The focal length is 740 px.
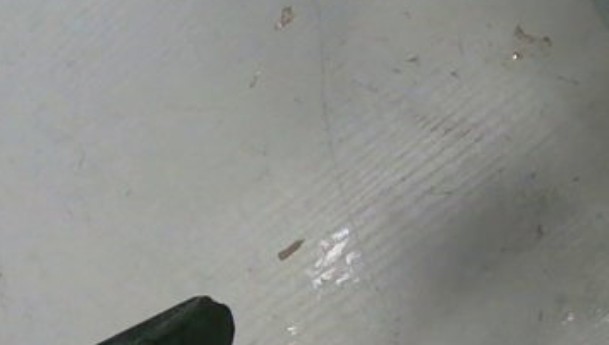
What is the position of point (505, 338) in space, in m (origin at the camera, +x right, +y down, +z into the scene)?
(0.080, 0.067, 0.286)

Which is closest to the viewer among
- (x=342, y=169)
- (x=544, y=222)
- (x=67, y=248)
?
(x=544, y=222)

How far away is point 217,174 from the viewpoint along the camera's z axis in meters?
0.315

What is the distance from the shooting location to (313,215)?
306 millimetres

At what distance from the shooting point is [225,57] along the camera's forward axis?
314mm

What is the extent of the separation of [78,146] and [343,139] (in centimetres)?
10.9

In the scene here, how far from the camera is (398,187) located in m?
0.297

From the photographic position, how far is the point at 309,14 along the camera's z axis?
30.6 centimetres

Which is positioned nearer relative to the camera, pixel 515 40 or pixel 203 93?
pixel 515 40

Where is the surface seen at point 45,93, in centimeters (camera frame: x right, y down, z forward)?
(-10.1, -3.1, 33.2)

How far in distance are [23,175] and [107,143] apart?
0.125ft

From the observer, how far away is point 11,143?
0.336 meters

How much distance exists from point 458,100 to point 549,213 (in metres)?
0.058

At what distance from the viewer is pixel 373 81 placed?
30.0 centimetres

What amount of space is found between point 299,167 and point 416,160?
4.7 cm

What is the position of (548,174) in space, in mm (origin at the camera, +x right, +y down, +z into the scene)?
(96, 0, 283)

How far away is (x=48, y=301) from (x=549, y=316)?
207 mm

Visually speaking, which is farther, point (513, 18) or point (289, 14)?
point (289, 14)

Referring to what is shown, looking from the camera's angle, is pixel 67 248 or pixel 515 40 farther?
pixel 67 248

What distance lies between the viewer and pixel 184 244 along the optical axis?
319 mm

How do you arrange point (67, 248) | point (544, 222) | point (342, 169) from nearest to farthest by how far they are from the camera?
point (544, 222)
point (342, 169)
point (67, 248)

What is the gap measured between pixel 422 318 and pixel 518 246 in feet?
0.159

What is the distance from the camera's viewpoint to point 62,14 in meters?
0.330
